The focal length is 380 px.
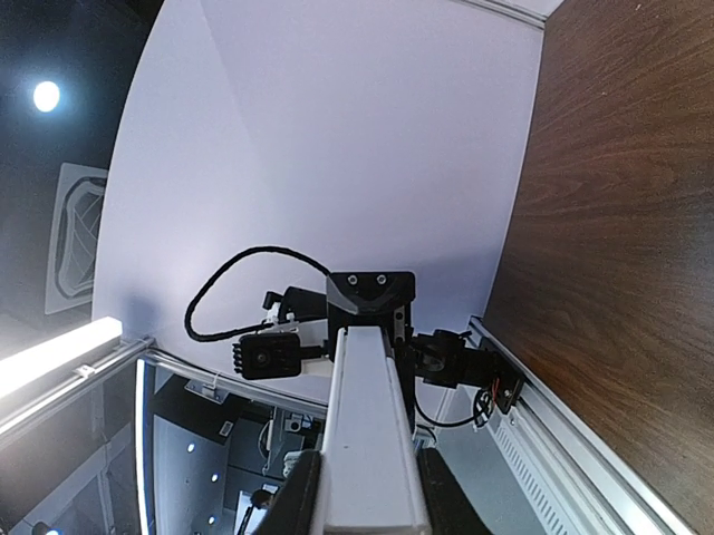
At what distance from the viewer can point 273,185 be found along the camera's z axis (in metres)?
0.78

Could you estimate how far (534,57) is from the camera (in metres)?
0.74

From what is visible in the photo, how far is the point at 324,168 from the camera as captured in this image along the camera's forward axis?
771 mm

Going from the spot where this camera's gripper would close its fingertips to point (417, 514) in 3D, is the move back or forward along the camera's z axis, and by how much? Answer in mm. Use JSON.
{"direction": "back", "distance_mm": 28}

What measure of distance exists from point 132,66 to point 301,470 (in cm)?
302.4

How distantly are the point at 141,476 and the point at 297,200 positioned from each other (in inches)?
170.28

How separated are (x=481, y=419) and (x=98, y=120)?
2700 millimetres

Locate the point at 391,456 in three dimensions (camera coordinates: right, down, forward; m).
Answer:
(0.007, 0.047, 0.084)

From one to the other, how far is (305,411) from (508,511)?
521 millimetres

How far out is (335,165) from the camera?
0.77m

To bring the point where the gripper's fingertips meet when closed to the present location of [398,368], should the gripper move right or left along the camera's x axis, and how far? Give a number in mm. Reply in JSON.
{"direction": "right", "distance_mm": 27}

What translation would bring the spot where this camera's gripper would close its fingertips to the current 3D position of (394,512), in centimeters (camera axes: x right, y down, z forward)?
(0.5, -0.5, -2.7)

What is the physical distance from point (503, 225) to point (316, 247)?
40.2cm

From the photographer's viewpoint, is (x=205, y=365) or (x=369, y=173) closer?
(x=369, y=173)

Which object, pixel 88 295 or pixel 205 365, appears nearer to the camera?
pixel 205 365

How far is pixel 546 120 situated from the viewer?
0.62 metres

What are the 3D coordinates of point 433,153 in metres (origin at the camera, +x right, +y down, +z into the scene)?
(0.149, -0.234, 0.763)

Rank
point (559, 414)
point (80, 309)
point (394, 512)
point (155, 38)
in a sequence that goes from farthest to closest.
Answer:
point (80, 309), point (155, 38), point (559, 414), point (394, 512)

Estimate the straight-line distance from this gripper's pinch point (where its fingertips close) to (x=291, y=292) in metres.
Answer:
0.29

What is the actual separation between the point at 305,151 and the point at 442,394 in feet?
2.02

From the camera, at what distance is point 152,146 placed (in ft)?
2.52

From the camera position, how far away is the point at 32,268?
5.409 feet

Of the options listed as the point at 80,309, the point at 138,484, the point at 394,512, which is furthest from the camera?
the point at 138,484

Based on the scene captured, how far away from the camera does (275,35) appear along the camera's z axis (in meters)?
0.74

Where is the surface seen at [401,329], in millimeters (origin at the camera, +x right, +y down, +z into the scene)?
(31, 51, 297)

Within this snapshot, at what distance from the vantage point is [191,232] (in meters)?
0.79
